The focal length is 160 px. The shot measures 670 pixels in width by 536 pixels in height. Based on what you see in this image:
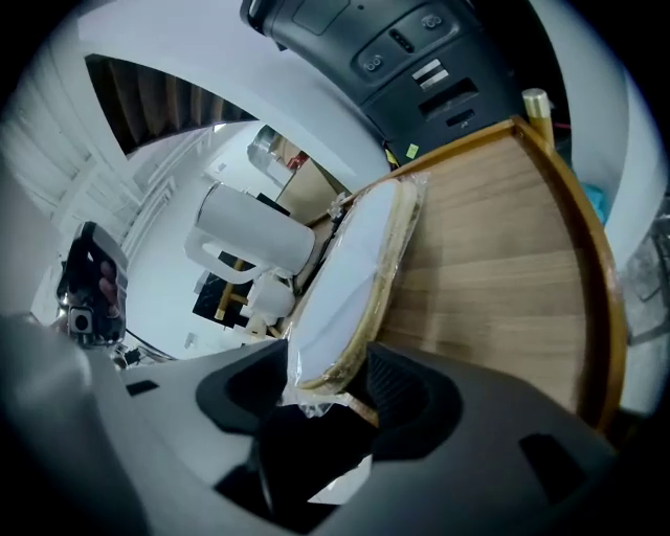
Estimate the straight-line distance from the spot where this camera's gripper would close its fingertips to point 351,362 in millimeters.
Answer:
33

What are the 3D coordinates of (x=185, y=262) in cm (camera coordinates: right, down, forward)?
(-260.6, -9.8, 229.8)

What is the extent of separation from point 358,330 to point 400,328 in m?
0.041

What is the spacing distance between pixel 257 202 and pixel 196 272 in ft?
10.116

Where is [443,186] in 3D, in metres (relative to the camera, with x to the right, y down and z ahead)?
(0.128, -0.090, 0.143)

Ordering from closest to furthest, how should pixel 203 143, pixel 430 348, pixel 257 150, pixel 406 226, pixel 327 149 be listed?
pixel 430 348, pixel 406 226, pixel 327 149, pixel 257 150, pixel 203 143

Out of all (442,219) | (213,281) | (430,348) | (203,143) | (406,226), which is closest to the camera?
(430,348)

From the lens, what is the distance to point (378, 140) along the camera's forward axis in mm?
724

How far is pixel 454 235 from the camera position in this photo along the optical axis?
0.118 meters

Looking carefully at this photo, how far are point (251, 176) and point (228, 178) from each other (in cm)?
48.0

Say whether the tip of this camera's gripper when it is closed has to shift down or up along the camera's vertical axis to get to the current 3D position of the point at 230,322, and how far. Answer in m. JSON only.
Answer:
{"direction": "down", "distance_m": 0.136}

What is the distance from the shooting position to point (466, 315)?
0.289ft

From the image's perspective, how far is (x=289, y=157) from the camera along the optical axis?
1.055 meters

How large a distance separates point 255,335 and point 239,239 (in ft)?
0.724

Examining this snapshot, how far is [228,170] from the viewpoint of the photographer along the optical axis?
2635mm

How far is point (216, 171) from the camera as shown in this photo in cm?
252.7

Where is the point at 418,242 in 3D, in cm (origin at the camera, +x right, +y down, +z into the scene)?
(9.1, -2.6, 14.9)

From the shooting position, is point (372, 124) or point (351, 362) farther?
point (372, 124)

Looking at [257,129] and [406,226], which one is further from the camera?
[257,129]

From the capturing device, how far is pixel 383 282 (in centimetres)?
13.3

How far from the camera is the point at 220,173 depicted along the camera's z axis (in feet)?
8.442

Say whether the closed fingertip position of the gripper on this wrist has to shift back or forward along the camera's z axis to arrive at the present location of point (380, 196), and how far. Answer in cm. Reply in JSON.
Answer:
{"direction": "forward", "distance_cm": 9.2}

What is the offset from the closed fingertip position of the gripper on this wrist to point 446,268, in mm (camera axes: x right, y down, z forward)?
(105, -52, 8)

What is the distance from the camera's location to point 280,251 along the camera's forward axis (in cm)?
34.3

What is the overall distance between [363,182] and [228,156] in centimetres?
358.7

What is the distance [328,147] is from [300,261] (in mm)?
467

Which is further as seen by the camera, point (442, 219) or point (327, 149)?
point (327, 149)
